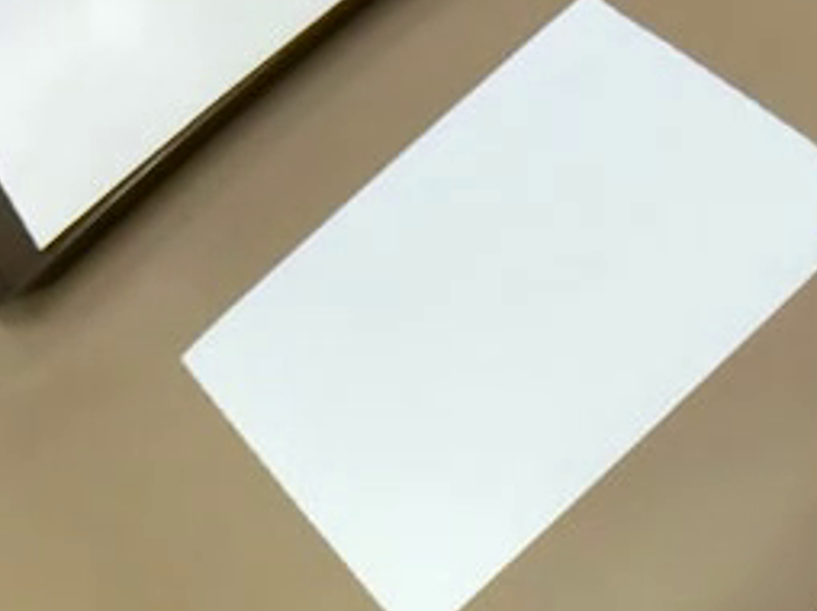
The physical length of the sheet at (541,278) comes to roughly 11.6 inches.
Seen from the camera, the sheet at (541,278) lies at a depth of 21.4 inches.
